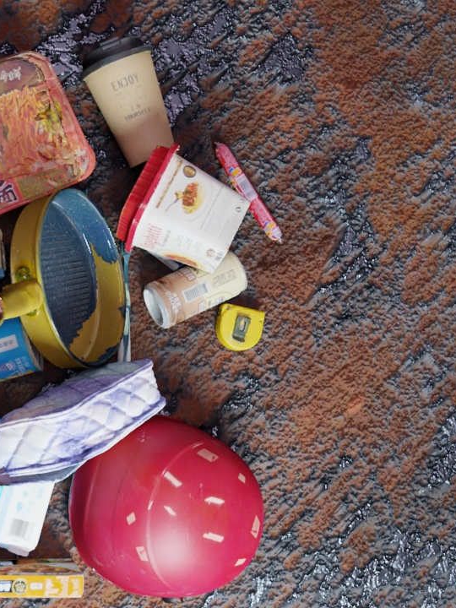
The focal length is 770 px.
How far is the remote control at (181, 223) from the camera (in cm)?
96.1
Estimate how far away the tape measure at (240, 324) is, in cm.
96.2
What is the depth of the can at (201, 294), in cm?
93.7
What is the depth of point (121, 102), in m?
0.881
